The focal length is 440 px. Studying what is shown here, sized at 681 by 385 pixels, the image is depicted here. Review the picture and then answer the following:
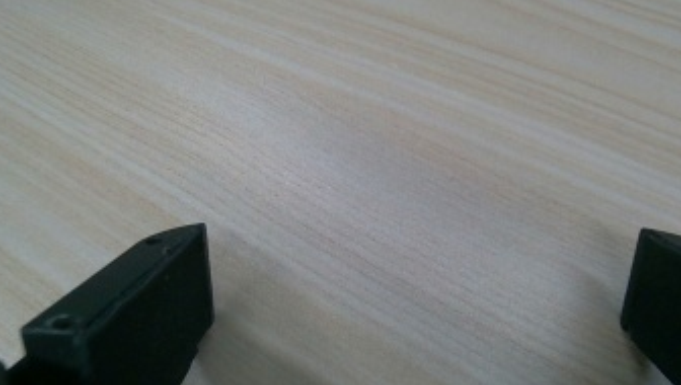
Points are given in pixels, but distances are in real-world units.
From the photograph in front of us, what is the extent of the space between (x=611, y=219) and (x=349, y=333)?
0.235 feet

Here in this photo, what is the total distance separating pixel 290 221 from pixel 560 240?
0.068 m

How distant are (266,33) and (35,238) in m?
0.088

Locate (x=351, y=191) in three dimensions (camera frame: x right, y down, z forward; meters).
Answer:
(0.003, 0.000, 0.116)

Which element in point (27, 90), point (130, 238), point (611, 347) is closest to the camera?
point (611, 347)

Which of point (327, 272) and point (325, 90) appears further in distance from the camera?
point (325, 90)

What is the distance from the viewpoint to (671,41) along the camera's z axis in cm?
13.4

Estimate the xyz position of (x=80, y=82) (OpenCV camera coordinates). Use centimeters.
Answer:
(-7.9, -3.4, 14.1)

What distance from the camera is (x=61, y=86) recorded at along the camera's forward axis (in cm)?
14.0

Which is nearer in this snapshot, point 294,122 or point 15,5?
point 294,122

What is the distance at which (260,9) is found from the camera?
5.97 inches

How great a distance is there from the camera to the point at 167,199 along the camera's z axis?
0.119 metres

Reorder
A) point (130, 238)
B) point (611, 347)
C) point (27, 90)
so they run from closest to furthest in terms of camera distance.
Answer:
point (611, 347)
point (130, 238)
point (27, 90)

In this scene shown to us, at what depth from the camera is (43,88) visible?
14.0 centimetres

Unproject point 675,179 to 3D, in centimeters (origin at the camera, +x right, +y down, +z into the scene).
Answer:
(8.9, -0.4, 11.1)

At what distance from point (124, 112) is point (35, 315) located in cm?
5.9

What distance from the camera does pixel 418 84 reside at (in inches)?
5.19

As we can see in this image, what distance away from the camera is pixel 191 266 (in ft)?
0.256

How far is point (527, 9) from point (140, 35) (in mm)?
127

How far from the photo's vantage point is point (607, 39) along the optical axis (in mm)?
136

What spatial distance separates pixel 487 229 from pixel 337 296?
1.60 inches

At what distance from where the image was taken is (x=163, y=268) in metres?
0.070

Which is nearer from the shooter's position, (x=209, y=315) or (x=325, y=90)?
(x=209, y=315)
